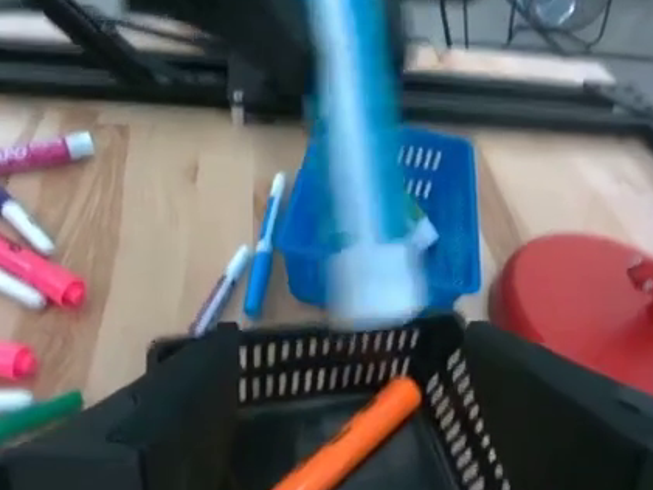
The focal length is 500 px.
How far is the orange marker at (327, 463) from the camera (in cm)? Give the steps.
Real size ≈ 1.7 cm
Edge pixels: (316, 451), (342, 480)
Apparent size = √((342 − 316)² + (480 − 451)²) = 39 px
Distance = focal length × real size ÷ apparent size = 500 × 1.7 ÷ 39 = 21.8 cm
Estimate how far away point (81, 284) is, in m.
0.29
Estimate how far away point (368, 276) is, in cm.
10.1
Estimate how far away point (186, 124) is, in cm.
43.7
